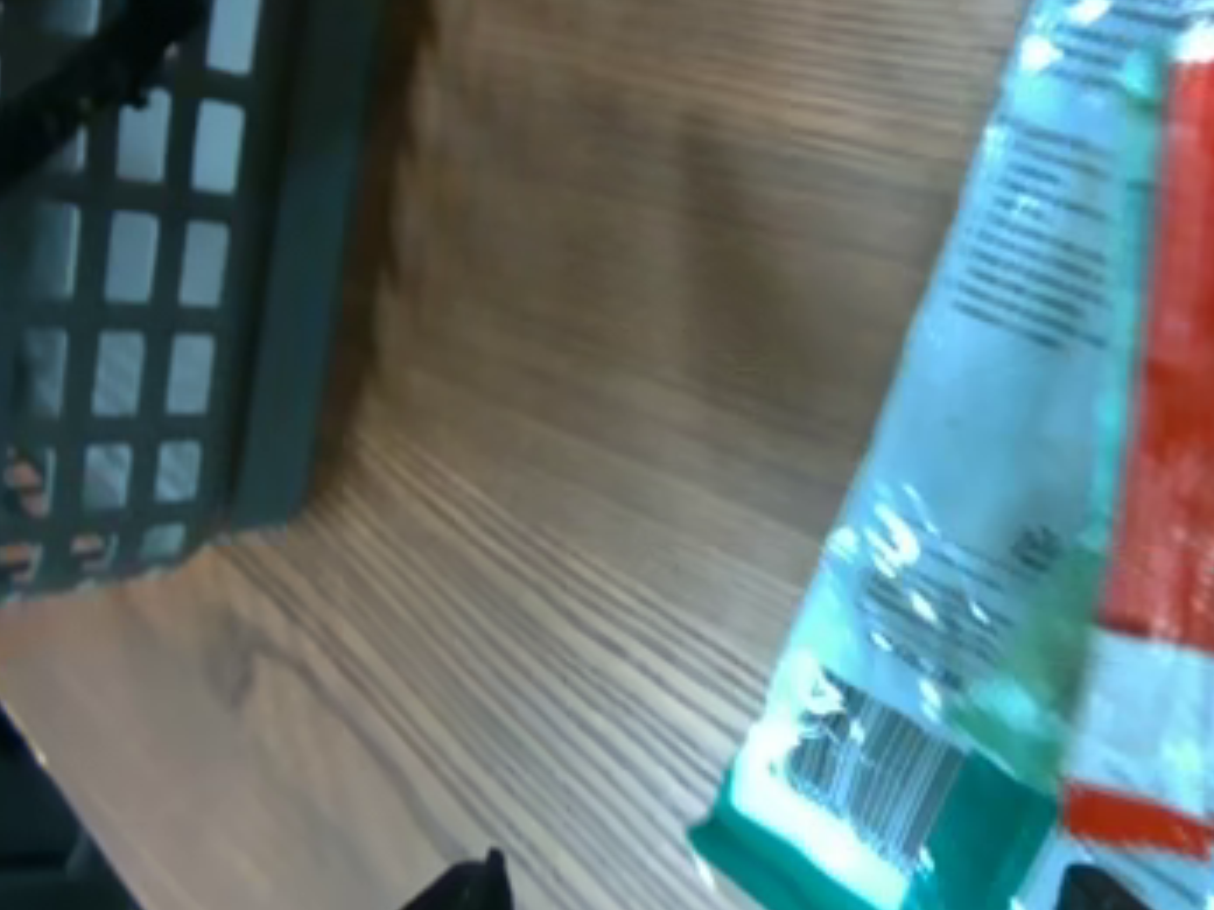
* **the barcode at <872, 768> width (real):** 33mm
